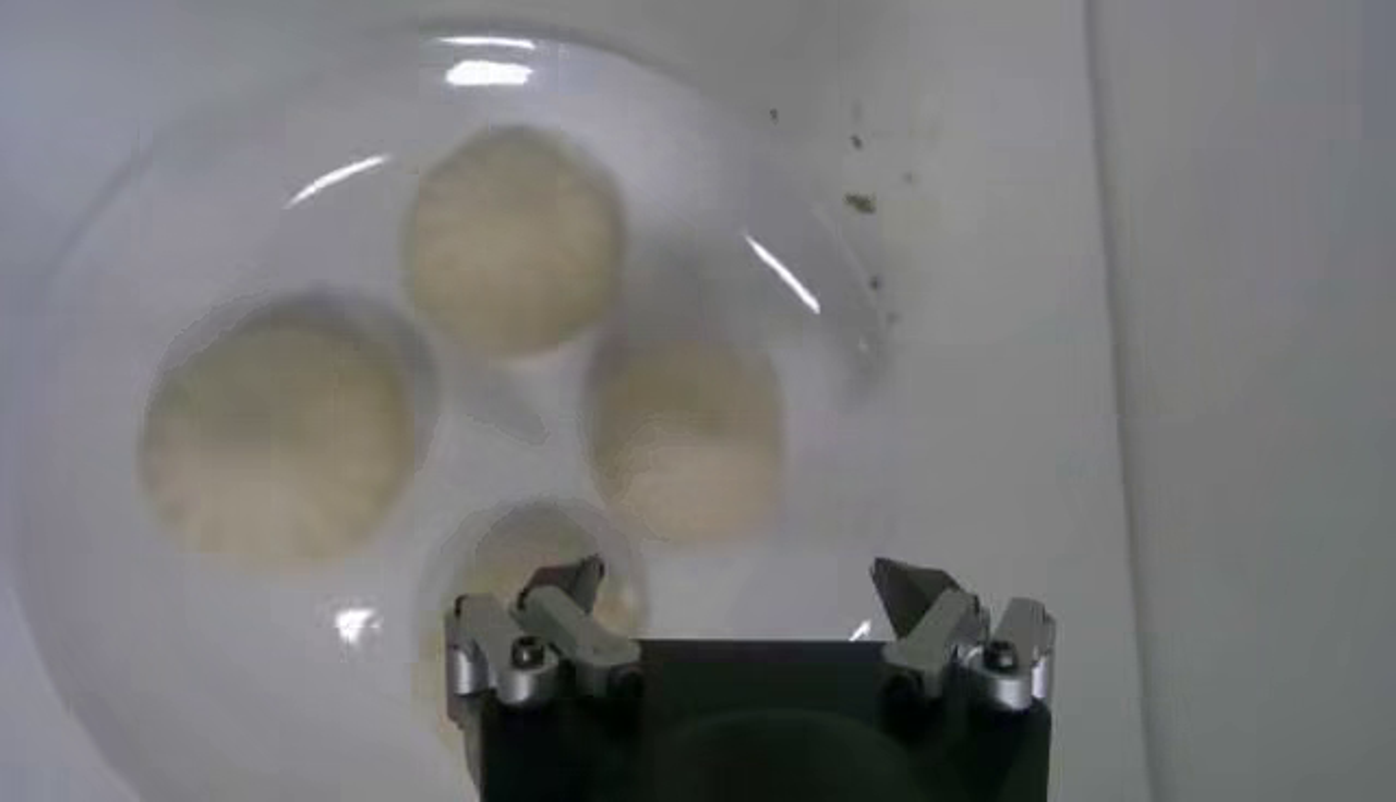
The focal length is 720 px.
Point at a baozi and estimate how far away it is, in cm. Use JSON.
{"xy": [518, 238], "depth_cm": 27.7}
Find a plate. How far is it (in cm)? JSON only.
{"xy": [131, 262], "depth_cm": 23.2}
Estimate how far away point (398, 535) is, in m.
0.263
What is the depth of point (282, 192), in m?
0.249
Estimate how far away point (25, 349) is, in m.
0.236
